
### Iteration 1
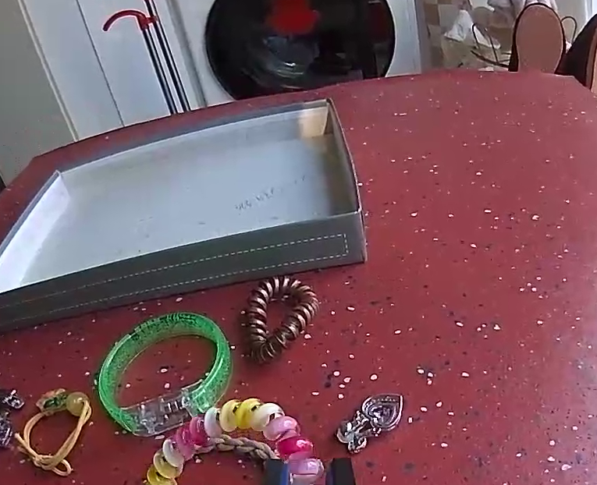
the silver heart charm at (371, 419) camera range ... 7.8 in

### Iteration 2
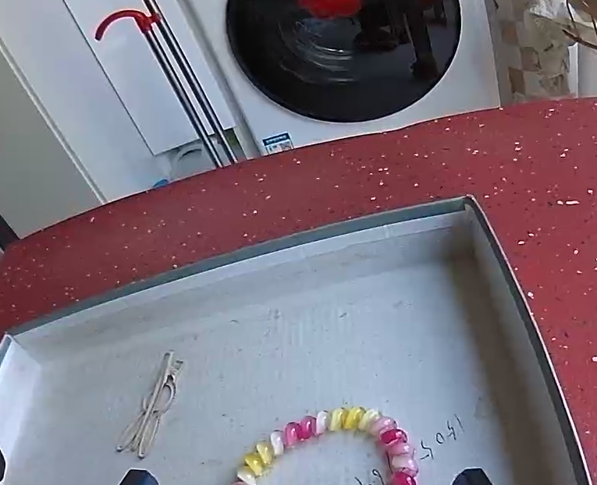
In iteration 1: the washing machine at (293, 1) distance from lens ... 45.8 in
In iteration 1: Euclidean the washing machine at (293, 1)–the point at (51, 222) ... 38.8 in
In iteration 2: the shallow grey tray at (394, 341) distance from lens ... 8.1 in
